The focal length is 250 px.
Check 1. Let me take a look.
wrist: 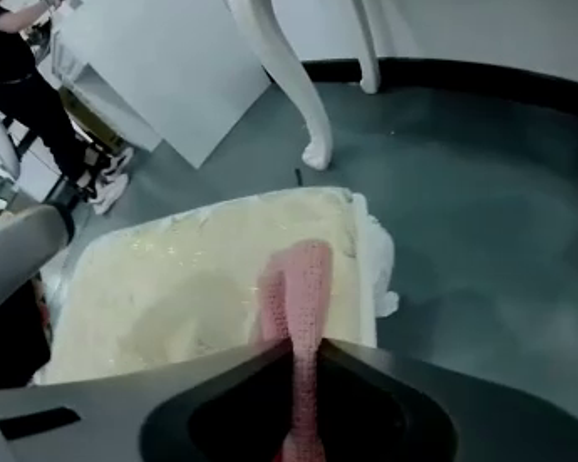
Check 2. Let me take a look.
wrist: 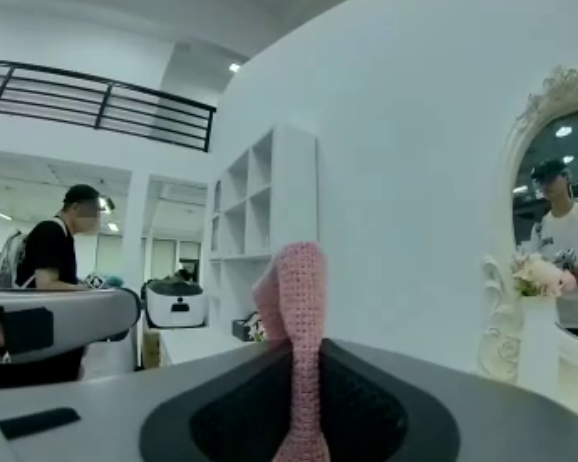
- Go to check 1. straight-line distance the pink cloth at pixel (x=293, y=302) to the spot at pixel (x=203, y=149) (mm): 1080
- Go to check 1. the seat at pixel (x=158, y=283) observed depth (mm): 173
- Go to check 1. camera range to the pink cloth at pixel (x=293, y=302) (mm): 105
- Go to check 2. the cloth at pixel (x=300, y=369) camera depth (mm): 99
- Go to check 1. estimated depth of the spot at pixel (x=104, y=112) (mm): 1170
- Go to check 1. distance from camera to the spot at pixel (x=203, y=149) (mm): 1044
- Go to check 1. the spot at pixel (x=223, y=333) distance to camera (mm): 140
